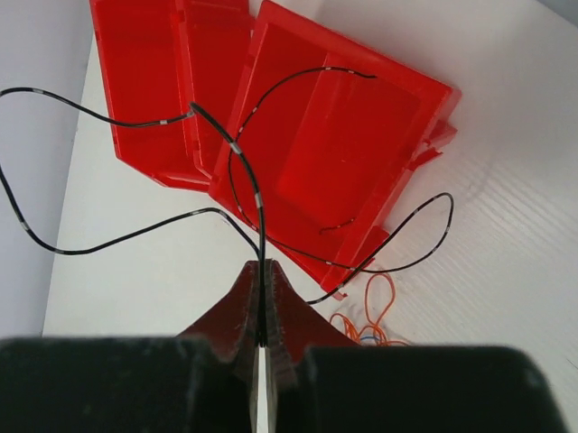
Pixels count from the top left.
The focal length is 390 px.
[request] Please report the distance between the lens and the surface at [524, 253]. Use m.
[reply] 0.257 m
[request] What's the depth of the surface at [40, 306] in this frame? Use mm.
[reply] 878 mm
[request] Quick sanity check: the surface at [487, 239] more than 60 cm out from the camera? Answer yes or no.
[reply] No
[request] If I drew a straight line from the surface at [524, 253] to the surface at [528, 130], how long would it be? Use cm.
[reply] 7.7 cm
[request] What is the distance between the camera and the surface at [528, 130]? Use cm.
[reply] 23.7 cm
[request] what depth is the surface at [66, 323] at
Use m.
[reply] 0.828 m
